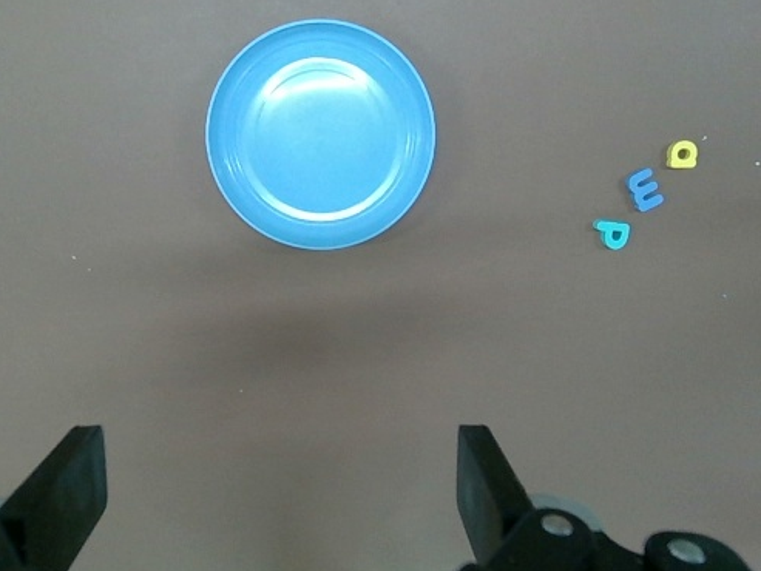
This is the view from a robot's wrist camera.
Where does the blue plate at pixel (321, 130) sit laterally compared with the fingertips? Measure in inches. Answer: 0.4 inches to the right
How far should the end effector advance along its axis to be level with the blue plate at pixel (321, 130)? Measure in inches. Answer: Approx. 14.9 inches
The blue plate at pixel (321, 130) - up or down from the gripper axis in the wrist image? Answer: Up
